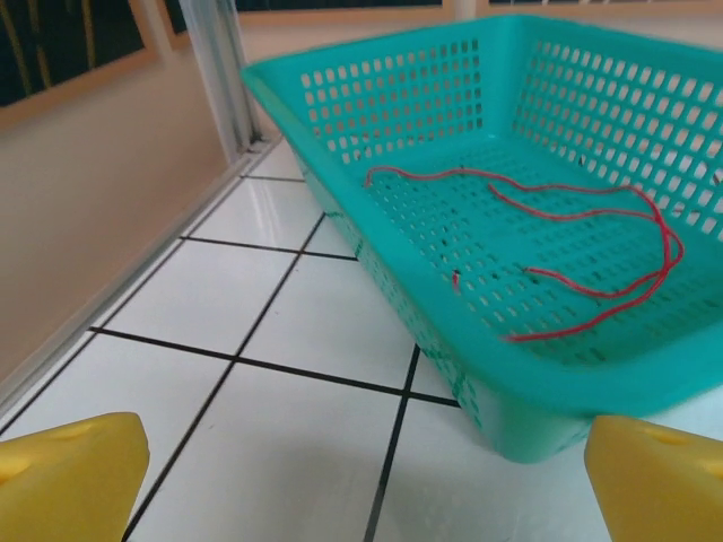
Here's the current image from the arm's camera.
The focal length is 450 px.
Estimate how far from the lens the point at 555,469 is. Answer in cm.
19.2 cm

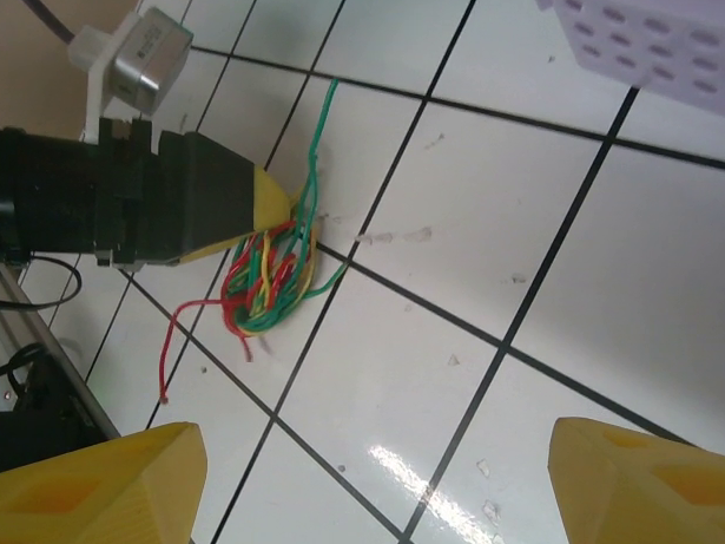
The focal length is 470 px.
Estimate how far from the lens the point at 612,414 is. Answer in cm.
17.6 cm

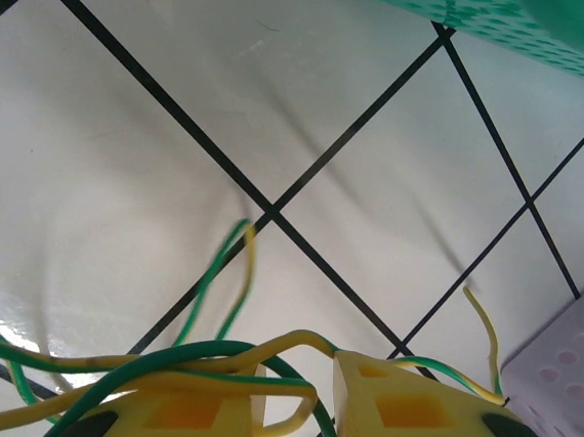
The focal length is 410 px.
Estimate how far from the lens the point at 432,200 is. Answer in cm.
18.2 cm

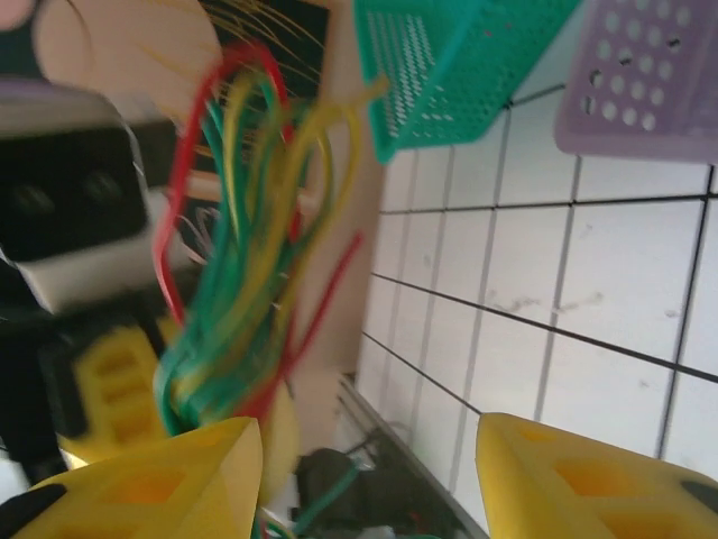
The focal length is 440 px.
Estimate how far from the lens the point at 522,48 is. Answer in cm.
37.7 cm

